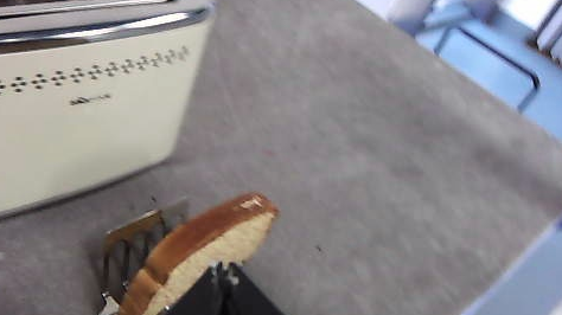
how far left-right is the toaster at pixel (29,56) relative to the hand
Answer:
From here, 12.1cm left.
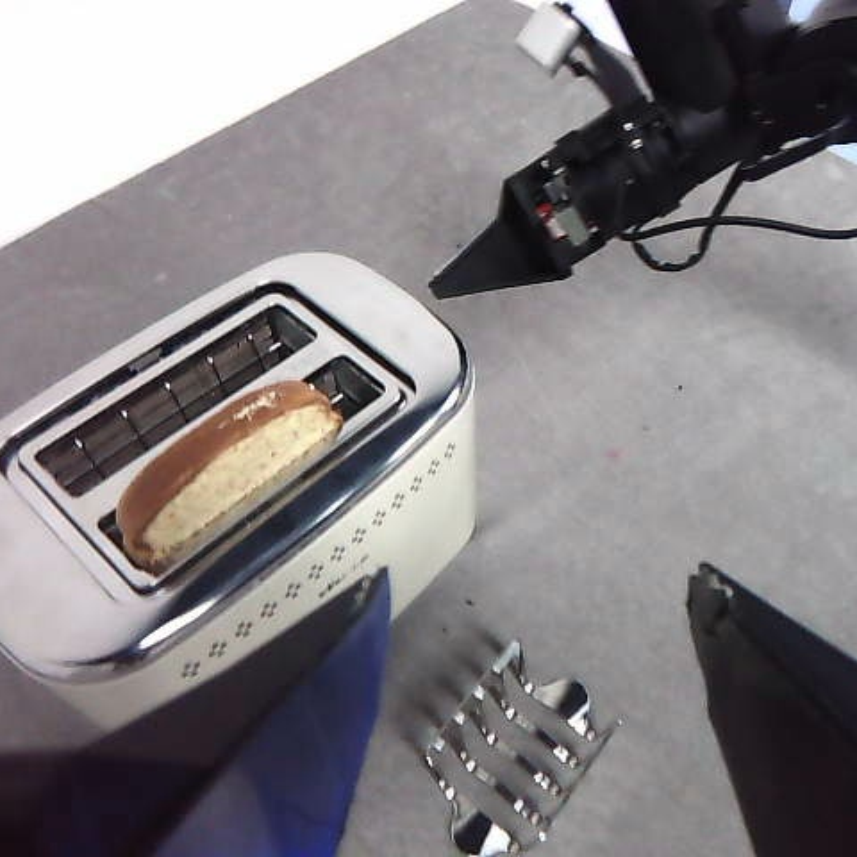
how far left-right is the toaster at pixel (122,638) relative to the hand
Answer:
From here, 17.2cm left.
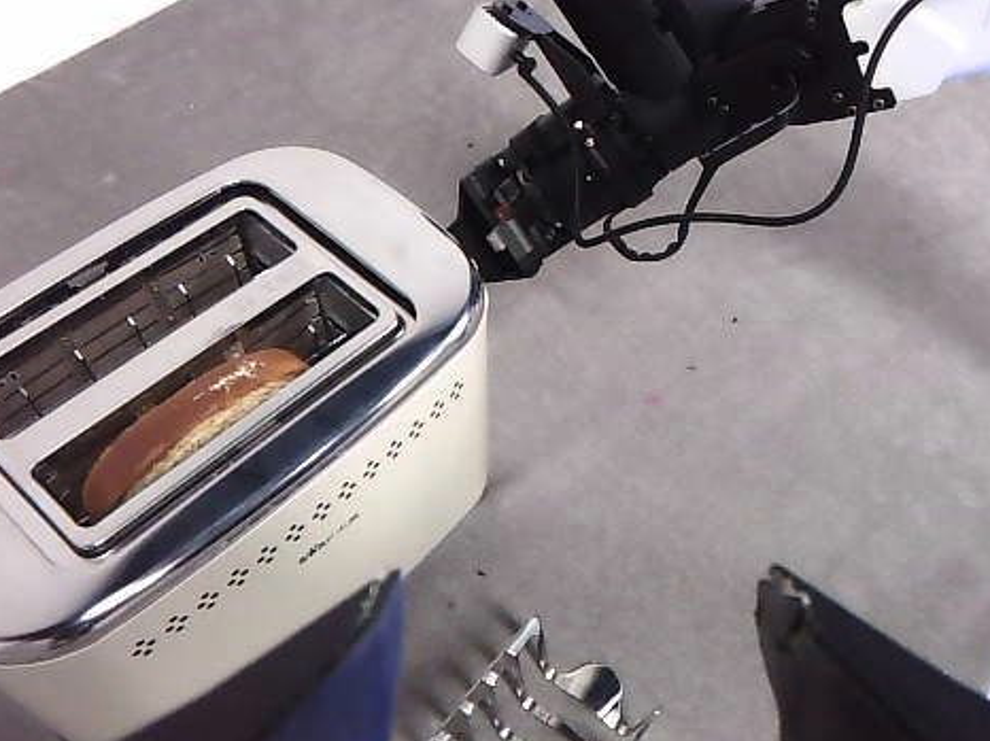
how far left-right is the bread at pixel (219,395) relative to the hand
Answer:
From here, 14.6cm left.
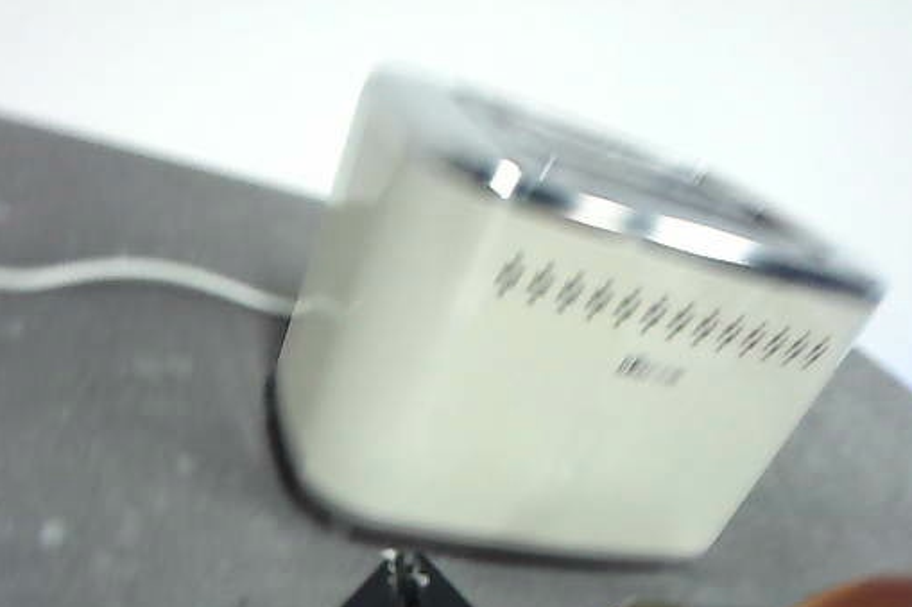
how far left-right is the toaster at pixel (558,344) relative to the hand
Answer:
From here, 6.1cm right.
